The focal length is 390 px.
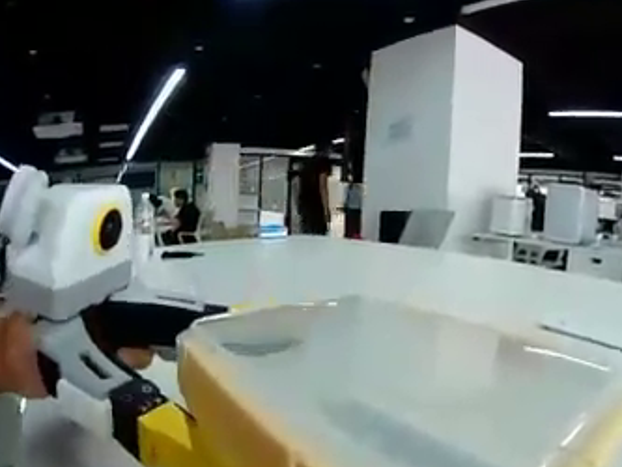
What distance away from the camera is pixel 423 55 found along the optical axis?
3.253 m

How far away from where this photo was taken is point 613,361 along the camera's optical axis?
0.311 meters

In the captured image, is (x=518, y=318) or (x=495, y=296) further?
(x=495, y=296)

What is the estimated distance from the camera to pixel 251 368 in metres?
0.147

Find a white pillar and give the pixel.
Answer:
(443, 133)

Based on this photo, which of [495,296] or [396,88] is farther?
[396,88]

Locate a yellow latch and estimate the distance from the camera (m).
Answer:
(238, 451), 0.117 m

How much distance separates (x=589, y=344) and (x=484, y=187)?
10.056 ft

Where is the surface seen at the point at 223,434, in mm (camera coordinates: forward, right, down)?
(128, -35, 69)

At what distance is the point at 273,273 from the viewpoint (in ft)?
2.966

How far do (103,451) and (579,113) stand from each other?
18.164 ft

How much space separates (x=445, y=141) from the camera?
3016 millimetres

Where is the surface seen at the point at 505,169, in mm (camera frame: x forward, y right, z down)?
(3306, 1724, -662)

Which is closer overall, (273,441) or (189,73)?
(273,441)

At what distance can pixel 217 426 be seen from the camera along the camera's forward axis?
13.2 cm

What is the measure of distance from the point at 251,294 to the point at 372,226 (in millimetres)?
3115

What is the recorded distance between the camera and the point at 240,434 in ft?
0.383

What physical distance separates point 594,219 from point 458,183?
1124 mm

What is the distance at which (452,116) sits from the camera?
2.975 m
